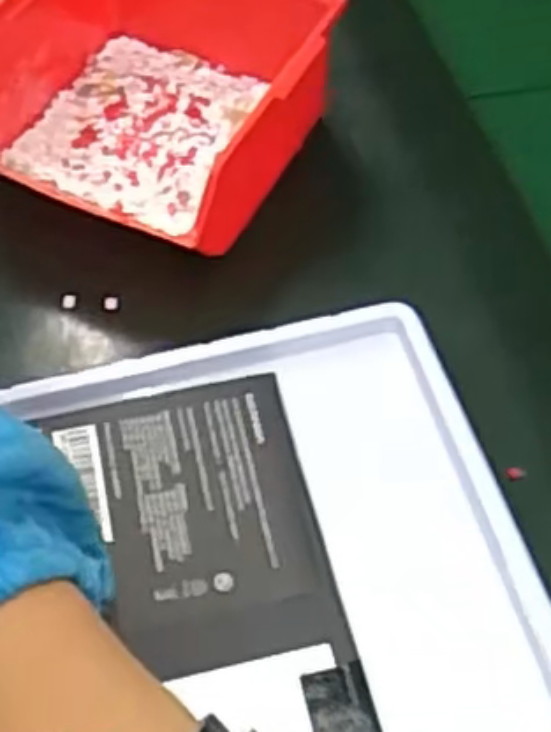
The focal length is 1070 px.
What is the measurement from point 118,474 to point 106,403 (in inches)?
1.12

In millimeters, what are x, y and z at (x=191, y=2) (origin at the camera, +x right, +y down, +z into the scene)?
(-37, -160, 456)

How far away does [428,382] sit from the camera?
1.232ft

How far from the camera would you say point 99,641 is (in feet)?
0.888

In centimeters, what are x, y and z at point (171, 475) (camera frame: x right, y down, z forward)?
(-3.4, 3.6, 35.8)

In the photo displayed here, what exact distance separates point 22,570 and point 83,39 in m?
0.296

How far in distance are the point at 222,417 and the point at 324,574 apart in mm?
64

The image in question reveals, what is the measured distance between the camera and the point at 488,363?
405 millimetres

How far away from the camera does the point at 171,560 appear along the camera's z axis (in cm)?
34.2

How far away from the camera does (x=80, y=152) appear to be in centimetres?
44.5

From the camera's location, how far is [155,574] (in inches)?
13.38

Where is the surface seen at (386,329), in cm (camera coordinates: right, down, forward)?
(4.0, -1.4, 38.7)

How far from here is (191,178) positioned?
43.7cm

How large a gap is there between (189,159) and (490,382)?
15.6 cm

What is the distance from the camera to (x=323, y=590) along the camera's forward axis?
338 millimetres

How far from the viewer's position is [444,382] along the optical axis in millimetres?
375

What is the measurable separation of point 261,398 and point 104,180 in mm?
125
